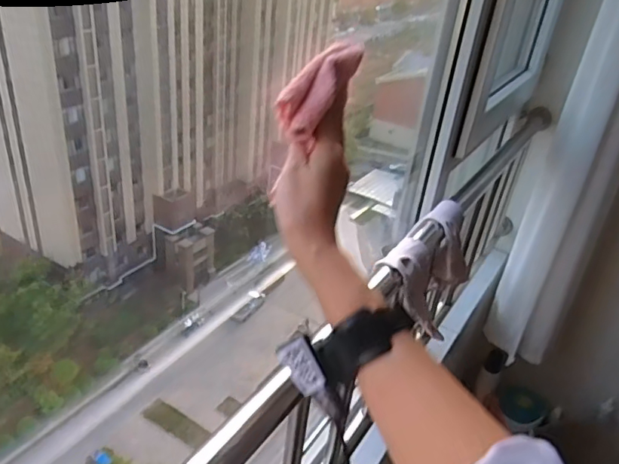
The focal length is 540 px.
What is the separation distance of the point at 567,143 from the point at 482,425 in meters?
1.02

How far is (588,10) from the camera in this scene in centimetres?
125.1

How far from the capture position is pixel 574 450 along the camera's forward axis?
182.2 centimetres

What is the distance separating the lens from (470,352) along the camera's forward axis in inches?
69.06

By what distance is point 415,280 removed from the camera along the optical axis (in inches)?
28.29

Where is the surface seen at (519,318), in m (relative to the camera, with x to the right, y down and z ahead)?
(0.547, 0.224, 1.401)

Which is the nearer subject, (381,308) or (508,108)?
(381,308)

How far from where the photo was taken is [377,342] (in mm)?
388

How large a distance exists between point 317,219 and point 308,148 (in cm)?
6.8

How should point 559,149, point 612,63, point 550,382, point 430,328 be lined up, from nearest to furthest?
point 430,328 → point 612,63 → point 559,149 → point 550,382

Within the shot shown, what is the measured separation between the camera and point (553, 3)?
1.24m

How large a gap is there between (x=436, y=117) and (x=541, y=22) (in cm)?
59.7

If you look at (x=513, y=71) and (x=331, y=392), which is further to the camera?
(x=513, y=71)

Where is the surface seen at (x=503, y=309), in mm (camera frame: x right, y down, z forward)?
(517, 206, 1437)

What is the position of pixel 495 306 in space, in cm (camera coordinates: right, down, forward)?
(50.6, 20.4, 146.3)

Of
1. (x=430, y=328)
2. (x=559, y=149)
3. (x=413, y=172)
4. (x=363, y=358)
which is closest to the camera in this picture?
(x=363, y=358)

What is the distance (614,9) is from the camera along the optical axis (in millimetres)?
1041

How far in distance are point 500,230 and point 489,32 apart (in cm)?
85.1

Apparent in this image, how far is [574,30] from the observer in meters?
1.30

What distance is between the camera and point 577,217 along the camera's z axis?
49.59 inches

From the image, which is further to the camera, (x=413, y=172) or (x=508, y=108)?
(x=508, y=108)

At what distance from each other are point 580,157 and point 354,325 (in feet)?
3.31

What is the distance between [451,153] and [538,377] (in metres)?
1.32
